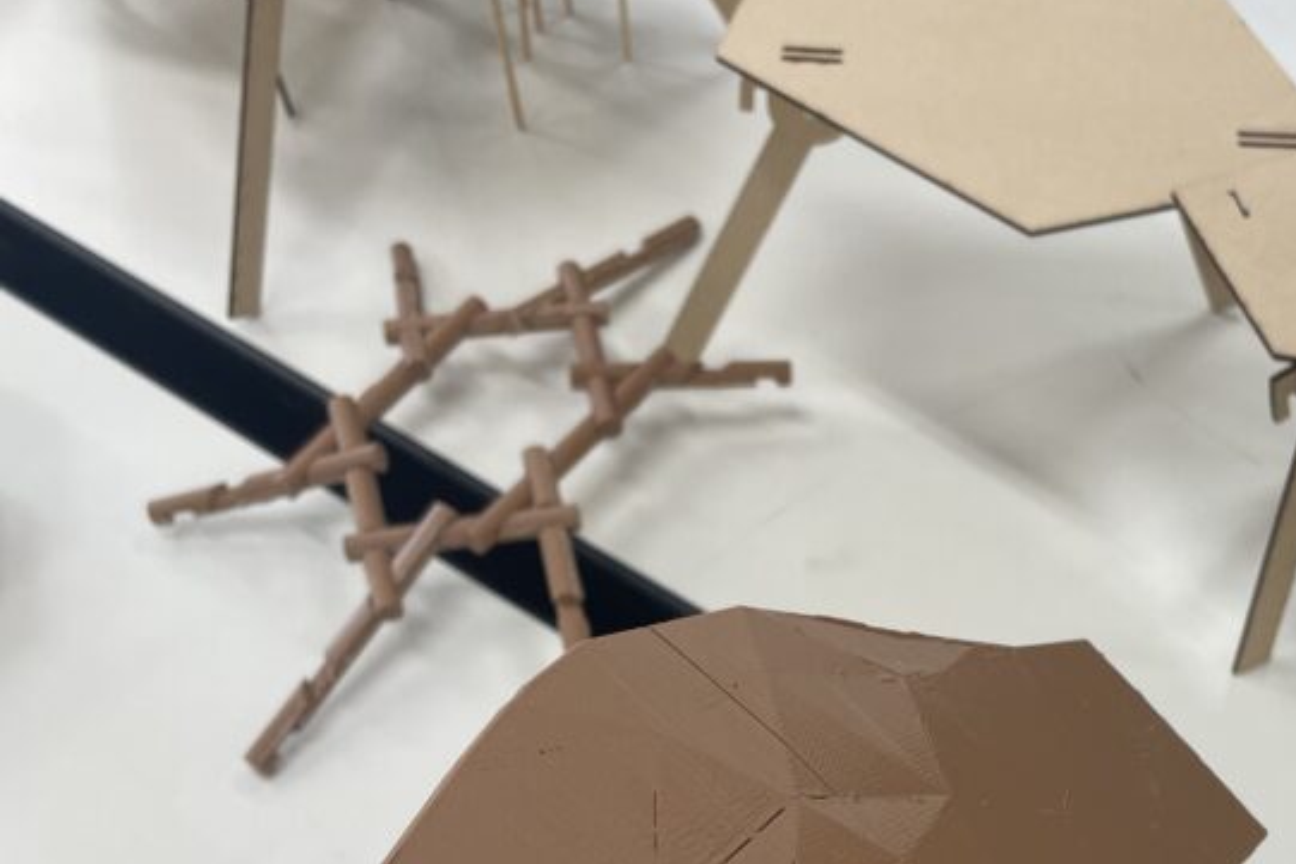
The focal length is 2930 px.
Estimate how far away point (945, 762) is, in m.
0.578
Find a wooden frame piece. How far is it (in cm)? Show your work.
Position in the image: (516, 501)
Opposite edges: (245, 755), (698, 235)
Apparent span = √((698 − 245)² + (755 − 235)²) = 690 px
True span ≈ 19.4 cm
Distance = focal length × true span ÷ apparent span = 2930 × 19.4 ÷ 690 = 82.4 cm
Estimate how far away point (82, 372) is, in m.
0.900
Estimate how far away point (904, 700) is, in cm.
58.2
